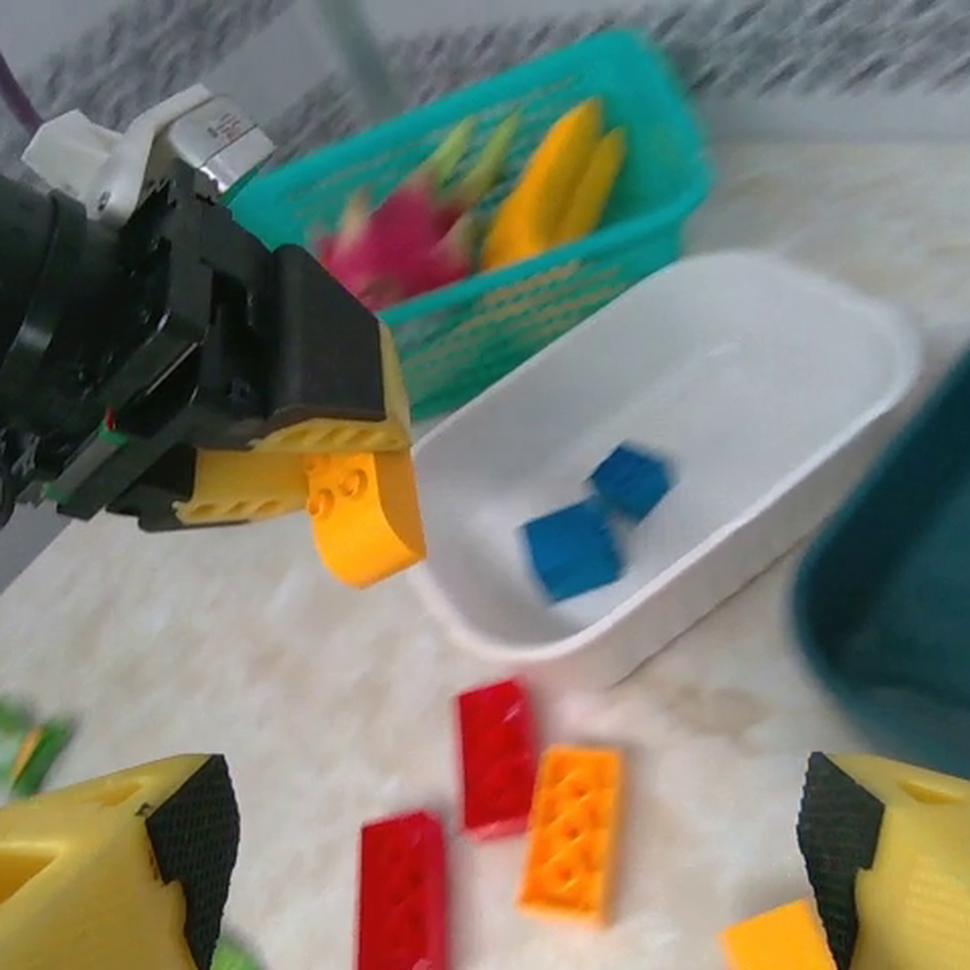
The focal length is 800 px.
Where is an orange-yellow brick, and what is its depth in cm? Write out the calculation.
Position in the image: (580, 779)
Opposite edges: (562, 917), (586, 749)
Size in the image = sqrt((586 - 562)**2 + (917 - 749)**2) = 170 px
Actual size ~ 6.4 cm
Distance from the camera = focal length * actual size / size in the image = 800 * 6.4 / 170 = 30.1 cm
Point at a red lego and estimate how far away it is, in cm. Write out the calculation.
Position in the image: (401, 867)
Opposite edges: (360, 891), (445, 891)
Size in the image = 445 - 360 = 85 px
Actual size ~ 3.6 cm
Distance from the camera = focal length * actual size / size in the image = 800 * 3.6 / 85 = 33.9 cm
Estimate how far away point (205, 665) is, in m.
0.468
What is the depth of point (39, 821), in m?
0.072
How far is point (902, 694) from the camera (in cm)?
31.8
